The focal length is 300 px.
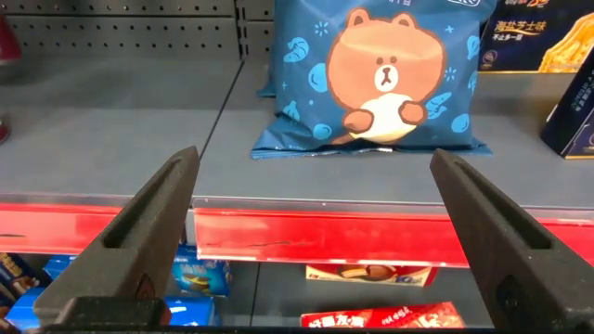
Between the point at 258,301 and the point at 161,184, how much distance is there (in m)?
0.556

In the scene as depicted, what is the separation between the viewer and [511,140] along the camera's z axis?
0.300 meters

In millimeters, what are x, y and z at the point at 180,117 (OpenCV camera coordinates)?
(-126, -54, 331)

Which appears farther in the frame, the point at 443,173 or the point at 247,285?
the point at 247,285

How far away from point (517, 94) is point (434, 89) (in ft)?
0.715

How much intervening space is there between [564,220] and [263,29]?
0.421 m

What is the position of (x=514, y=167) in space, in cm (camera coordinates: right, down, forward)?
(19.3, 0.1, 26.6)

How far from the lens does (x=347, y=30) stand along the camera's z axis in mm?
248

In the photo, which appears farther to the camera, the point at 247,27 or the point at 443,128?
the point at 247,27

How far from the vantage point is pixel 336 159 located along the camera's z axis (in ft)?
0.897

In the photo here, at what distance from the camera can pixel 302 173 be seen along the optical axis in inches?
10.14

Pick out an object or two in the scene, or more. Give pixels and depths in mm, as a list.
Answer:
- red shelf strip (316, 236): 236 mm
- blue snack bag (372, 75): 263 mm

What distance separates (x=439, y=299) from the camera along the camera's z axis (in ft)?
1.925

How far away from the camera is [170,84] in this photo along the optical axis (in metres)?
0.395

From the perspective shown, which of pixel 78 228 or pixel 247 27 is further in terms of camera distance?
pixel 247 27

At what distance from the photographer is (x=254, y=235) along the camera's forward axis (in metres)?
0.238

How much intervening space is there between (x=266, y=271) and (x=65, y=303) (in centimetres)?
60.4

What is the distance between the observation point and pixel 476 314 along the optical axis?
1.859 ft
